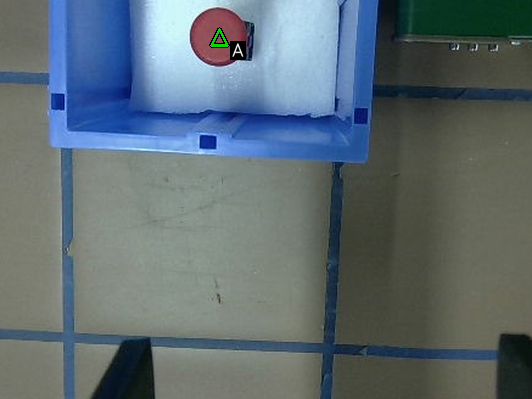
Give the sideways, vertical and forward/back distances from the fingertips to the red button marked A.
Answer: It's 5.2cm left, 10.7cm up and 22.5cm forward.
